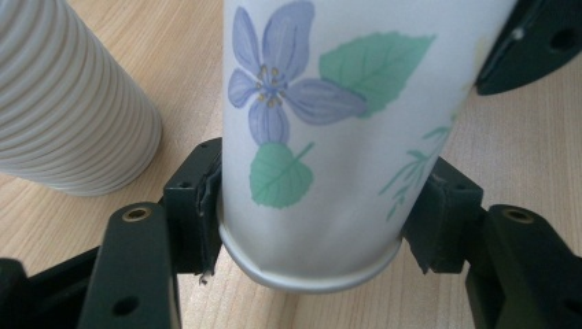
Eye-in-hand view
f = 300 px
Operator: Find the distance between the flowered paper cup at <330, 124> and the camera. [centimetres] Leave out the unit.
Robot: 4.6
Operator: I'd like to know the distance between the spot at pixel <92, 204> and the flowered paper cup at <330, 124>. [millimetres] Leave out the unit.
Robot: 170
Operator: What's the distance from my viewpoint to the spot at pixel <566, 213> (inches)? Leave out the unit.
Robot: 6.2
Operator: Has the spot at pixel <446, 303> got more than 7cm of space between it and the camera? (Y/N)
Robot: Y
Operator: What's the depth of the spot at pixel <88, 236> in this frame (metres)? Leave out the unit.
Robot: 0.159
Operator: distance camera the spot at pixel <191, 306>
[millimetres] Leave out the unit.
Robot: 146
